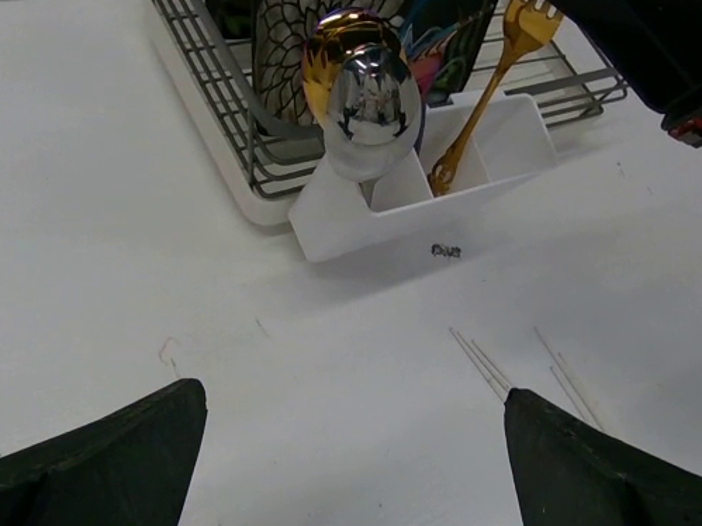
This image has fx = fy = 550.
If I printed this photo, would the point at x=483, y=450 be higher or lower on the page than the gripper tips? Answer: lower
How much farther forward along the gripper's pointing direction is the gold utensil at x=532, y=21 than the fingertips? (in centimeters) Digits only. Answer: 17.6
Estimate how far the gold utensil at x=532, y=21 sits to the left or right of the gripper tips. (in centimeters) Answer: 7.4 right
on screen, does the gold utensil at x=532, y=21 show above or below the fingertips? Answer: above
